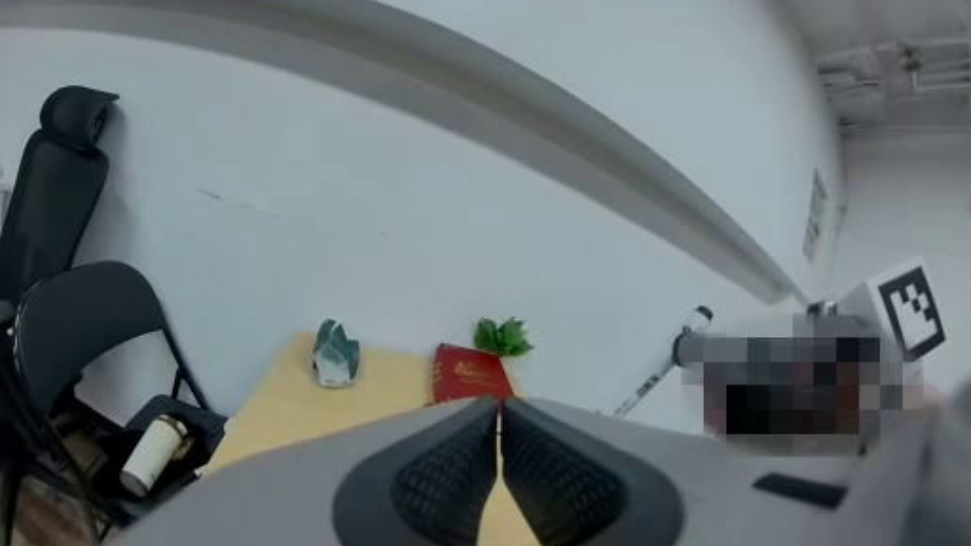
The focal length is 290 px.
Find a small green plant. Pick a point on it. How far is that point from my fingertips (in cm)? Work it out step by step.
Where the fingertips would meet: at (520, 387), depth ≈ 11.0 cm
Small green plant: at (505, 342), depth ≈ 80.3 cm
Forward = object depth - fingertip depth = 80.3 - 11.0 = 69.3 cm
Right of the fingertips ≈ 0.6 cm
Down from the fingertips ≈ 19.4 cm
Distance = √(forward² + right² + down²) = √(69.3² + 0.6² + 19.4²) = 72.0 cm
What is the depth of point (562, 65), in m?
0.584
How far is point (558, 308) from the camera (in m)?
0.882
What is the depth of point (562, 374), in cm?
93.7
